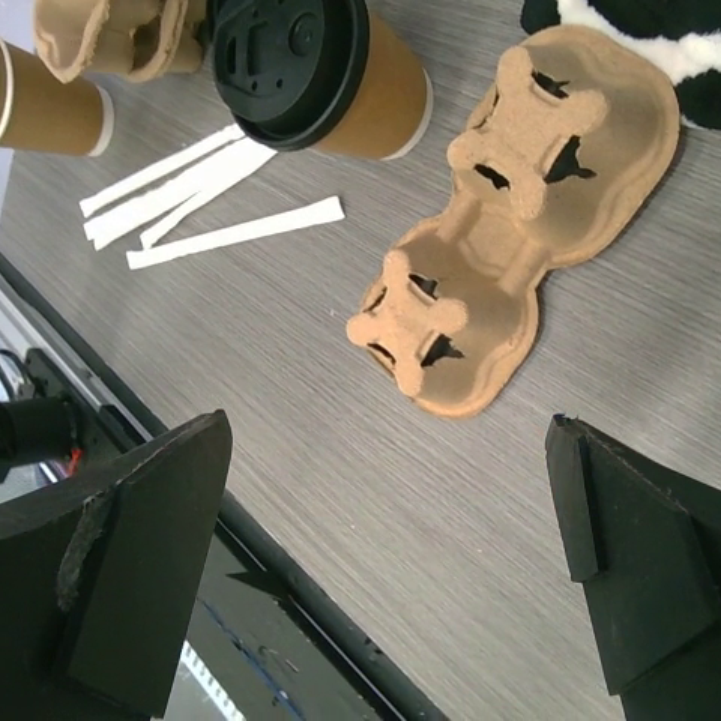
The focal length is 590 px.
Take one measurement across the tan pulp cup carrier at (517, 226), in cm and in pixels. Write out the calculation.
True size: about 19.7 cm
Edges: (414, 401), (623, 47)
Size in pixels = sqrt((623 - 414)^2 + (401 - 47)^2) = 411 px
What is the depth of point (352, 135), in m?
0.301
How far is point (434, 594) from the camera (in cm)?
36.2
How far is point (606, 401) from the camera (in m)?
0.299
